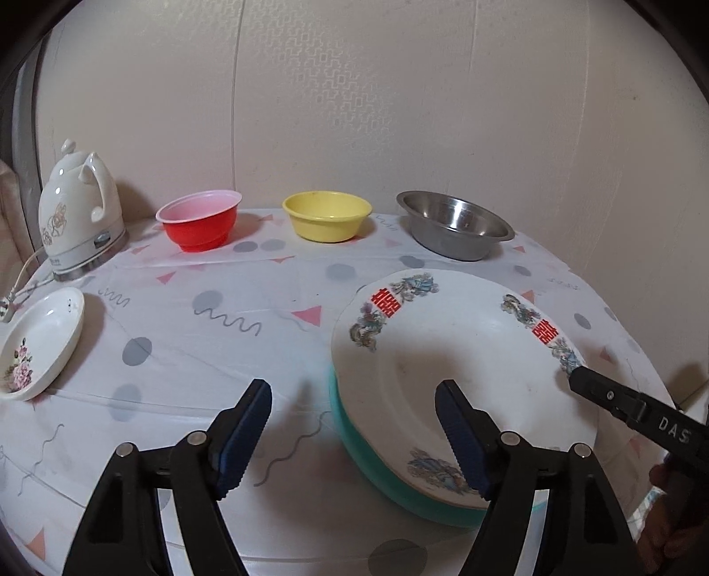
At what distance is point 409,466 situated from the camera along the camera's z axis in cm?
10.3

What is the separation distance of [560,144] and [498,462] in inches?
28.65

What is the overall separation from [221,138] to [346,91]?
20.6 centimetres

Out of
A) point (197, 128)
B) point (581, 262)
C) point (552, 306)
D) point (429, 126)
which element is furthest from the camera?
point (581, 262)

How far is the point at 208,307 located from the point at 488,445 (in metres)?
0.229

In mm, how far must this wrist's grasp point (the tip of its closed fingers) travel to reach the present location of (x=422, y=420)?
55

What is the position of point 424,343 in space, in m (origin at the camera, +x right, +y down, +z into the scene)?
(0.053, 0.026, 0.196)

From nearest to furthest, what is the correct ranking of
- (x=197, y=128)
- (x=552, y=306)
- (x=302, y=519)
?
(x=302, y=519), (x=552, y=306), (x=197, y=128)

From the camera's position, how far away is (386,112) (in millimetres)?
355

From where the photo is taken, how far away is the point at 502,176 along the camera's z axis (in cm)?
46.2

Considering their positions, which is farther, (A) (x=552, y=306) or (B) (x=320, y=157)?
(B) (x=320, y=157)

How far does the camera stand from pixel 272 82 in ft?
0.948

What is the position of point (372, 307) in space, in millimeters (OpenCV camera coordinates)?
(14, -1, 189)

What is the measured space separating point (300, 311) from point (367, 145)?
1.057 ft

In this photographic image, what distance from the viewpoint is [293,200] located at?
0.346 meters

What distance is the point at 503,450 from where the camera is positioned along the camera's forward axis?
0.065 meters

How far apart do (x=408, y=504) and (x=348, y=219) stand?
281mm

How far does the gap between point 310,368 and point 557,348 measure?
0.198 metres

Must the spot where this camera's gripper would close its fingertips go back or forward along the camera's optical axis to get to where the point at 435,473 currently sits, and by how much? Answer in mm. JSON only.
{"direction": "back", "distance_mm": 29}

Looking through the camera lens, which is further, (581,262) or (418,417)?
(581,262)

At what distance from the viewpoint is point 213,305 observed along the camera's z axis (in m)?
0.219

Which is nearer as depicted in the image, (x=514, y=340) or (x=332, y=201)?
(x=514, y=340)

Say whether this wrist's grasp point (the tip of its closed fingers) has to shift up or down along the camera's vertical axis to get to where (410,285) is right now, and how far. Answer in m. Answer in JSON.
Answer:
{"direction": "up", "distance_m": 0.054}

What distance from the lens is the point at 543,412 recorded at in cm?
14.8

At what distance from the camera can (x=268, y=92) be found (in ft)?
0.978

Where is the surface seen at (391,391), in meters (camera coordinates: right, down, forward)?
(0.022, 0.048, 0.151)

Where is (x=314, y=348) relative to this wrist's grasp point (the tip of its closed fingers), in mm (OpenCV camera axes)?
(-28, -5, 66)
